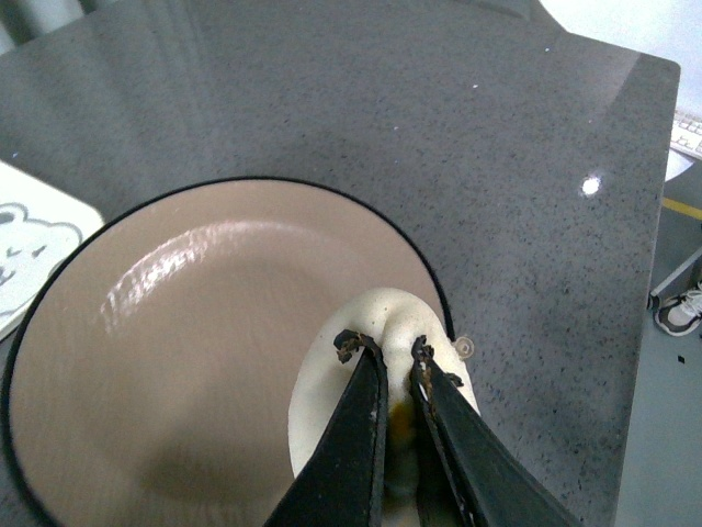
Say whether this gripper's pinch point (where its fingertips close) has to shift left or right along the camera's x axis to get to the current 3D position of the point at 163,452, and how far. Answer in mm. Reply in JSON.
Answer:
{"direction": "left", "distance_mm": 101}

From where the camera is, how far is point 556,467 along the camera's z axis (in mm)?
231

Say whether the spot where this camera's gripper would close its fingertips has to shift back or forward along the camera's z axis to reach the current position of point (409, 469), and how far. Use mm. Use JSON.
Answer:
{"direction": "back", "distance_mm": 21}

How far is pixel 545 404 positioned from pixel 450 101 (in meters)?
0.307

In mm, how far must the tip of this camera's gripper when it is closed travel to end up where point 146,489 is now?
163

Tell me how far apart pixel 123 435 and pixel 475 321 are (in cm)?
21.0

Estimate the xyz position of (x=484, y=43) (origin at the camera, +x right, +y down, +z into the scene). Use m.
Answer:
(0.157, -0.267, 0.512)

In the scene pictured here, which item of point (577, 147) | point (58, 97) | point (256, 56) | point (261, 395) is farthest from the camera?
point (256, 56)

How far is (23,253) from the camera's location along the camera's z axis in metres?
0.306

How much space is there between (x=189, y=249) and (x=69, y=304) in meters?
0.071

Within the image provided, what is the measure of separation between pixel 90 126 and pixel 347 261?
299 mm

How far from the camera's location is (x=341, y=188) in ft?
1.161

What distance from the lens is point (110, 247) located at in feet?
0.825

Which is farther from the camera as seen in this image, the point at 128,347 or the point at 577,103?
the point at 577,103

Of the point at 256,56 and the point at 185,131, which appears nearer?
the point at 185,131

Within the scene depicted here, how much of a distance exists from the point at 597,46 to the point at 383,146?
1.081 feet

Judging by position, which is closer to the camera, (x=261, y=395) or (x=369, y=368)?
(x=369, y=368)

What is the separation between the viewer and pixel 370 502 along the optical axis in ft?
0.192

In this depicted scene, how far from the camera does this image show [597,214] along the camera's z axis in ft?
1.131

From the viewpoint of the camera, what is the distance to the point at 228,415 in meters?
0.227

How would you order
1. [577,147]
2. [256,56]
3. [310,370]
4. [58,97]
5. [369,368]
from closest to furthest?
[369,368] → [310,370] → [577,147] → [58,97] → [256,56]

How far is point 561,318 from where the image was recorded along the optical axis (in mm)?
286

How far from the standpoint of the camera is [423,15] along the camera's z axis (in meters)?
0.553

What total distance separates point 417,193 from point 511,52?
27.3 centimetres

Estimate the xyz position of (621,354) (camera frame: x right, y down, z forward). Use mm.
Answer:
(169, 52, 271)

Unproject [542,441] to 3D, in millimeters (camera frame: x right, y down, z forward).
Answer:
(105, 94, 239)

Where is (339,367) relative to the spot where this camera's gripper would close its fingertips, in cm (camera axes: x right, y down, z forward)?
(-1.2, 0.2, 0.3)
